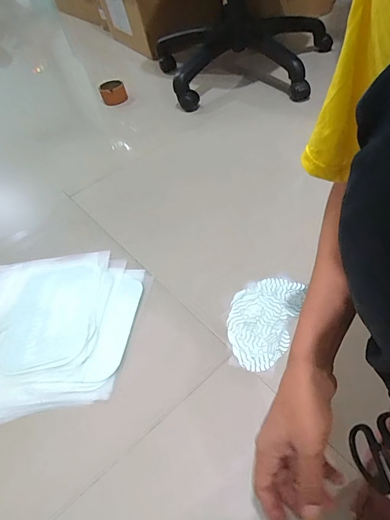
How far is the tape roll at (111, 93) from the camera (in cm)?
123.4
